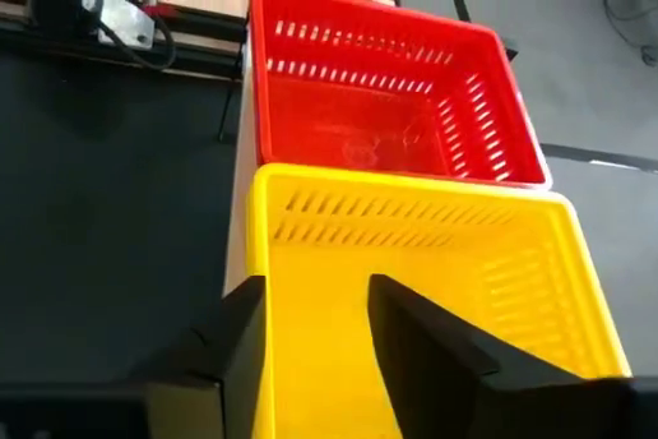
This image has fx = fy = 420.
<question>How far forward is the yellow basket at (418,257), measured from the fingertips along where the gripper points, in cm? A rough figure will do. Spell it out.</question>
<answer>eleven centimetres</answer>
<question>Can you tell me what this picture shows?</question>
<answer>A black two-fingered gripper is held above plastic baskets, one yellow and one red, with a dark surface to the left and a grey floor to the right.</answer>
<question>The gripper needs to line up with the yellow basket at (418,257); what side-to-side move does that take, in cm? A rough figure will do. Spell it out.</question>
<answer>right: six centimetres</answer>
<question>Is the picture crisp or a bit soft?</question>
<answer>A bit soft and blurry</answer>
